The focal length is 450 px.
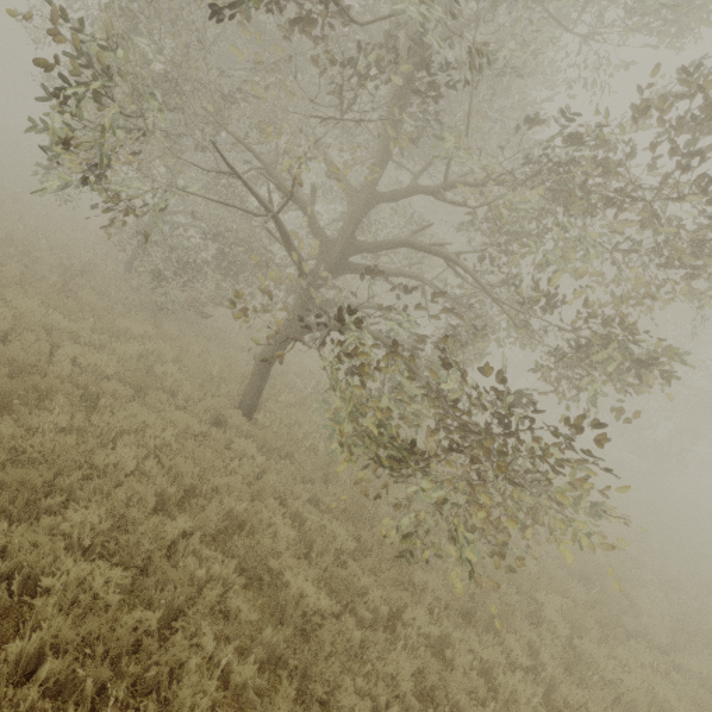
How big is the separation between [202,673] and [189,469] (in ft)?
8.86

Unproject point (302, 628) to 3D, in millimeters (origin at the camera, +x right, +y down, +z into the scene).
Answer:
(-657, 3284, 5643)

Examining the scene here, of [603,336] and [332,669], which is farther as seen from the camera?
[603,336]

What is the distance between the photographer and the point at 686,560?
53.4 feet

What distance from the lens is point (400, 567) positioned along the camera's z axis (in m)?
7.57

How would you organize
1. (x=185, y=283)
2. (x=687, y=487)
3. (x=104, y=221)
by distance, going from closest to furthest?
(x=185, y=283) → (x=104, y=221) → (x=687, y=487)

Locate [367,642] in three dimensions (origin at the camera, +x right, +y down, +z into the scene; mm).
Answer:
(124, 3450, 5670)

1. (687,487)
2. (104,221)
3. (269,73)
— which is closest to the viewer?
(269,73)

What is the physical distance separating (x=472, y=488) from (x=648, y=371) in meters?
3.58

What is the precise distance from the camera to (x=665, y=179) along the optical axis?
536 cm

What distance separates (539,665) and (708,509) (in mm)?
26865

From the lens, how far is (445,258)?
8.19 m

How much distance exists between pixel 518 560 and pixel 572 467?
6.27ft

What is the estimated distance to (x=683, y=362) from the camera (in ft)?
21.5

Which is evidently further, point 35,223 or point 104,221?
point 104,221

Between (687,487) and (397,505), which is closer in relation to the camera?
(397,505)

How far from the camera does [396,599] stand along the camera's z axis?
702cm

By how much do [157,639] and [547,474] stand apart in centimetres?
554

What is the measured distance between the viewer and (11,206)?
1639cm

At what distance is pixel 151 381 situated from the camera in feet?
27.9

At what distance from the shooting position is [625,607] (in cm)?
1000

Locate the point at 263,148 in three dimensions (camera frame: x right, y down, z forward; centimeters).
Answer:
(-348, -779, 1620)

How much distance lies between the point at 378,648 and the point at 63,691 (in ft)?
11.0
